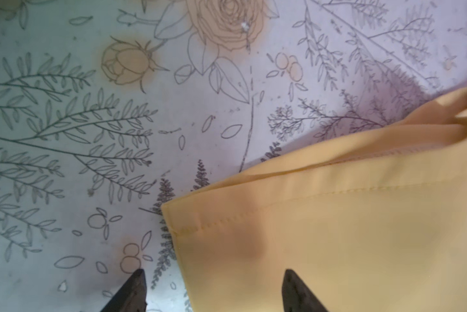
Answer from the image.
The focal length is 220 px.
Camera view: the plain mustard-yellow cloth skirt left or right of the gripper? Right
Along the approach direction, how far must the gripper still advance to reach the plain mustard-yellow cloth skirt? 3.3 cm
